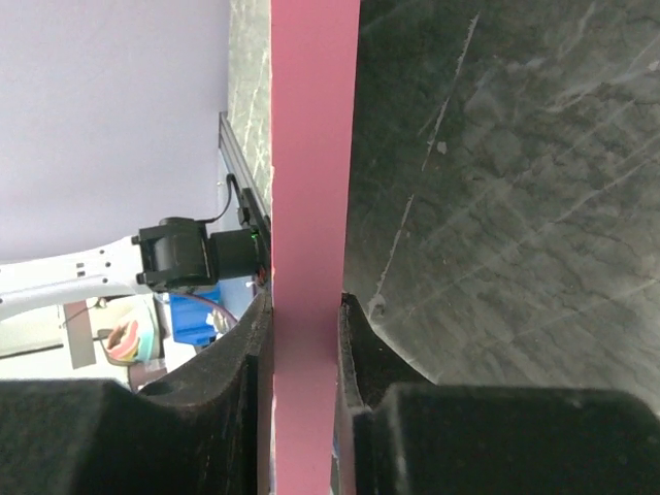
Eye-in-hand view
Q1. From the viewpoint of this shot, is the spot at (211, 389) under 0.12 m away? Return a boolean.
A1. True

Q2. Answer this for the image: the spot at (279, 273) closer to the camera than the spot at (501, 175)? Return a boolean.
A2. True

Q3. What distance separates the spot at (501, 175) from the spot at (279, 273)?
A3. Close to 0.122 m.

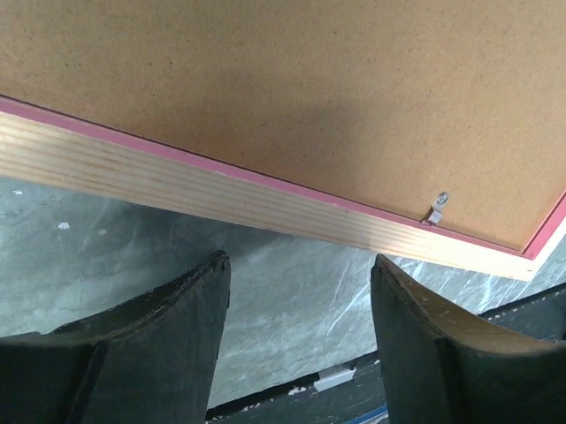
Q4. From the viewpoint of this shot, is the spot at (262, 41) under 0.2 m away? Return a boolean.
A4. True

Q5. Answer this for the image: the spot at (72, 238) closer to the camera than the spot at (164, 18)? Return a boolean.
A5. False

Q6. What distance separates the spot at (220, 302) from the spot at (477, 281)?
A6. Close to 0.194 m.

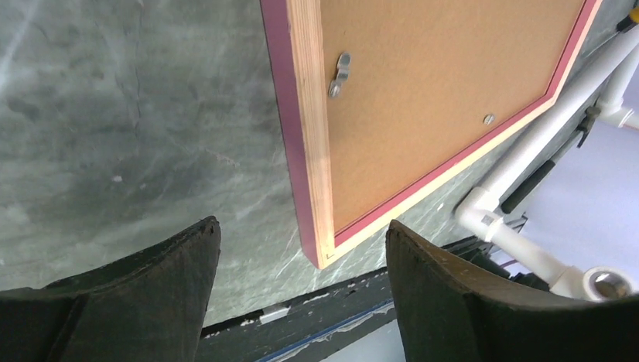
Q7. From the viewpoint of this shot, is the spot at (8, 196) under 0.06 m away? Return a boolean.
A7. False

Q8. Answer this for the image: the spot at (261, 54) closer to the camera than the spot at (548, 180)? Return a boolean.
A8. True

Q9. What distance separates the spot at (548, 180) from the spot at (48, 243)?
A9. Close to 0.821 m.

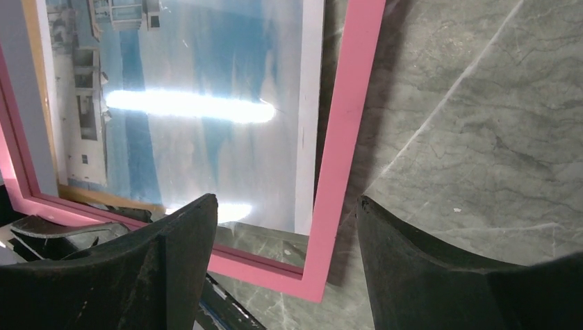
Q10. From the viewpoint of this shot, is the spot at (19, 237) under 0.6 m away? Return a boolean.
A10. True

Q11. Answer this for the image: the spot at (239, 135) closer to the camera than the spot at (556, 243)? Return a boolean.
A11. False

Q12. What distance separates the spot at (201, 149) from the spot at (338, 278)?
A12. Close to 0.167 m.

